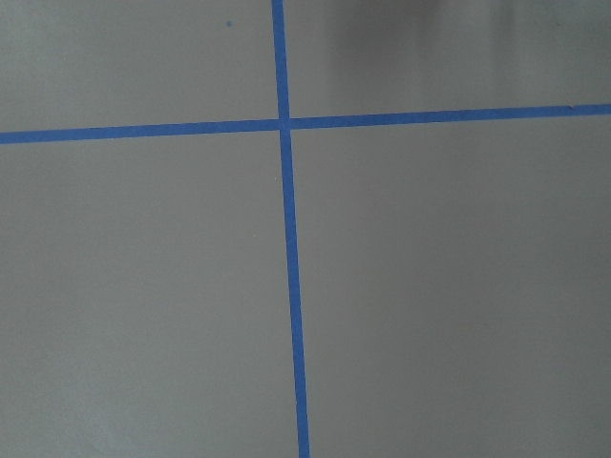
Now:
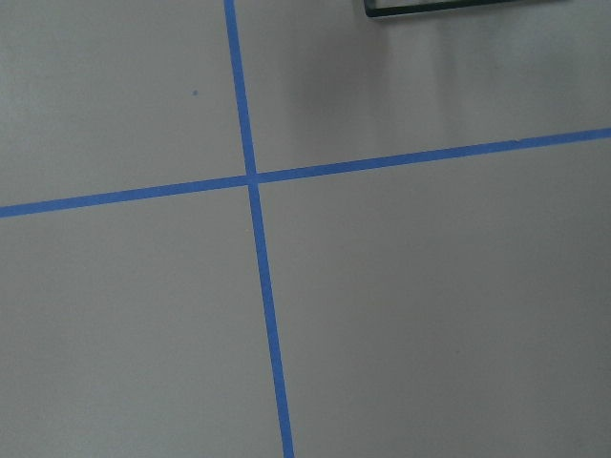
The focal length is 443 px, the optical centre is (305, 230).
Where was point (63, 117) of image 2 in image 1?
[84, 39]
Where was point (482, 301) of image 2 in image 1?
[515, 273]
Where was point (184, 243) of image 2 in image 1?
[207, 187]
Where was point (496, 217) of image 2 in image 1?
[539, 186]
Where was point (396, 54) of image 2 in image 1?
[451, 0]
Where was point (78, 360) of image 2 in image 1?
[89, 301]
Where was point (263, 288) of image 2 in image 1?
[288, 242]
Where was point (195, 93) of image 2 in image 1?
[229, 23]
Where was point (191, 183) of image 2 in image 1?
[219, 123]
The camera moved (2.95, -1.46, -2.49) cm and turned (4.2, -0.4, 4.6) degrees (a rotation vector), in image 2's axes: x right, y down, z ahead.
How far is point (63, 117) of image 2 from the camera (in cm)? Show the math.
Match in image 1: (84, 39)
Lens distortion: small
Without the rotation = (84, 39) rotated by (-4.2, 0.4, -4.6) degrees = (81, 94)
Disparity in y = 94 - 117 = -23 px
Pixels from centre = 94 - 230 = -136 px
Depth = (focal length · move down - pixels from centre · move ahead) / disparity = (443 · (-1.46) - (-136) · (-2.49)) / (-23) = (-646.78 - 338.64) / (-23) = -985.42 / (-23) = 42.8 cm
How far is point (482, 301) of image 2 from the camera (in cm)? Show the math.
Match in image 1: (515, 273)
Lens distortion: small
Without the rotation = (515, 273) rotated by (-4.2, 0.4, -4.6) degrees = (525, 289)
Disparity in x = 525 - 482 = 43 px
Pixels from centre = 525 - 305 = 220 px
Depth = (focal length · move right - pixels from centre · move ahead) / disparity = (443 · 2.95 - 220 · (-2.49)) / 43 = (1306.85 - (-547.8)) / 43 = 1854.65 / 43 = 43.1 cm
